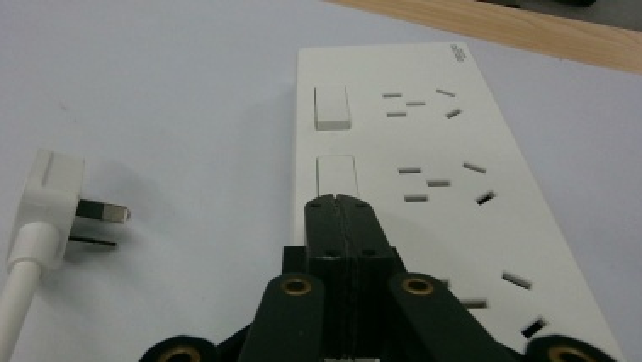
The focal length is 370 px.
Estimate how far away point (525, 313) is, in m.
0.099
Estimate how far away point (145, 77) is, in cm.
22.2
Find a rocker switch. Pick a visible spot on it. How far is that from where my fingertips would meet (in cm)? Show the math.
Where the fingertips would meet: at (332, 225), depth ≈ 11.2 cm
Rocker switch: at (338, 175), depth ≈ 13.3 cm
Forward = object depth − fingertip depth = 13.3 − 11.2 = 2.1 cm
Right of the fingertips ≈ 0.4 cm
Down from the fingertips ≈ -1.6 cm
Straight-line distance = √(forward² + right² + down²) = √(2.1² + 0.4² + (-1.6)²) = 2.7 cm
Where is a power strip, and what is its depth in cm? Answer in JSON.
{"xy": [454, 169], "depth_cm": 13.2}
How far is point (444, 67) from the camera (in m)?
0.171
